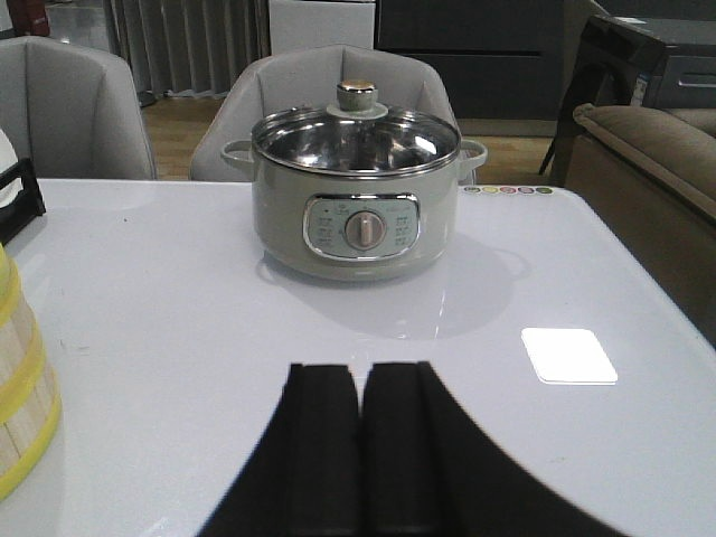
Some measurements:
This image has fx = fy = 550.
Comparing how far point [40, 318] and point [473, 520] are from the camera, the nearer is point [473, 520].
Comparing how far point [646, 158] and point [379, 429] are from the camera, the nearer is point [379, 429].
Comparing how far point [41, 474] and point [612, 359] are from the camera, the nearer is point [41, 474].
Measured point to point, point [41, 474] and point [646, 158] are 1334 mm apart.
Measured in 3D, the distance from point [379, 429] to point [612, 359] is 496 mm.
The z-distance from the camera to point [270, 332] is 545 mm.
